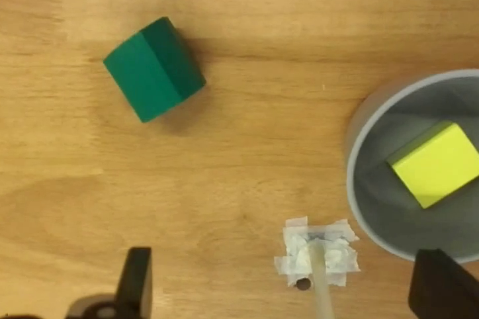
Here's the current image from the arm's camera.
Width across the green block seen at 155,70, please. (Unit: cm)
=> 3.9 cm
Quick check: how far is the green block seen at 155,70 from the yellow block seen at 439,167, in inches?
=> 5.5 in
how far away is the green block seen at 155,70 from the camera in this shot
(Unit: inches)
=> 9.0 in
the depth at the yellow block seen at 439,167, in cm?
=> 22.2 cm
